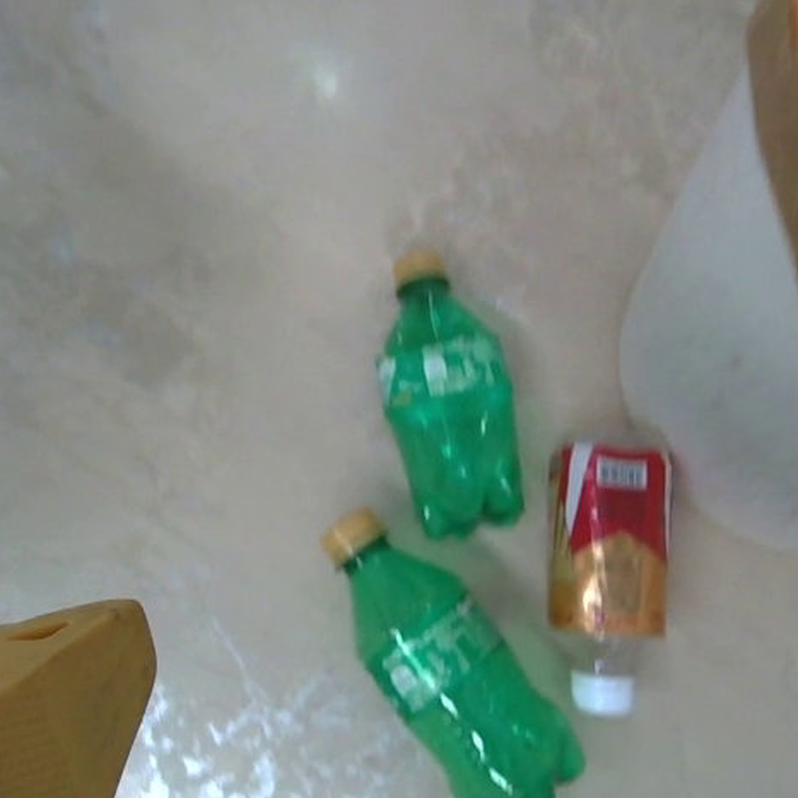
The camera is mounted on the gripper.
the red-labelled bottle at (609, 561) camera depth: 12.4 inches.
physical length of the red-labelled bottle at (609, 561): 5.0 inches.
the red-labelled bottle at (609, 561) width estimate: 2.2 inches.
